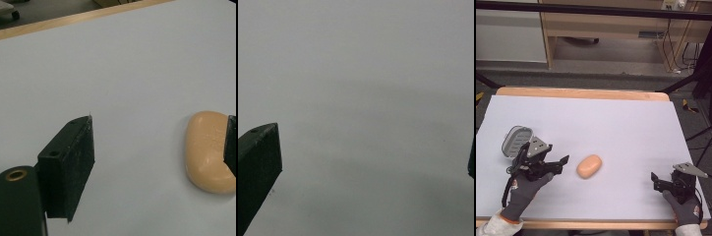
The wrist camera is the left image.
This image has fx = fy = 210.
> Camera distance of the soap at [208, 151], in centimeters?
18.9 centimeters
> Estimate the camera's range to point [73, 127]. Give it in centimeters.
8.9 centimeters
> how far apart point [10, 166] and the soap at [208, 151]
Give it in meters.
0.185 meters
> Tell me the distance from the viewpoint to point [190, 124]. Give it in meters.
0.217 meters
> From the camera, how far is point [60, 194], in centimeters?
7.1 centimeters
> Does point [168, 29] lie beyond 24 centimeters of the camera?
yes
